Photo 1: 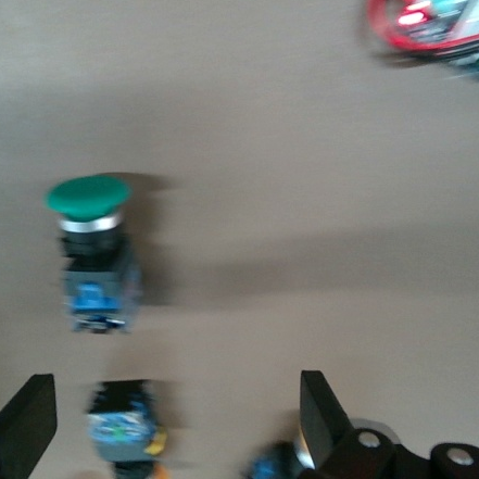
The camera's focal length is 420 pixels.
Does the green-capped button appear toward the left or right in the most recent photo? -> left
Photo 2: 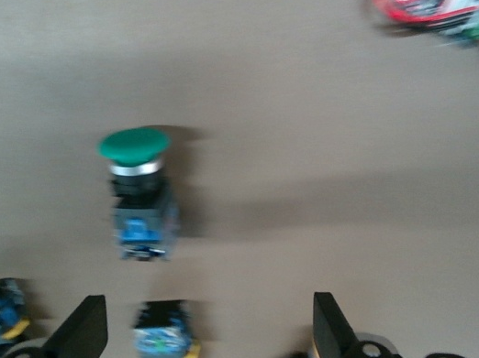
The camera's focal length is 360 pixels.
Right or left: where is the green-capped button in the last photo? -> left
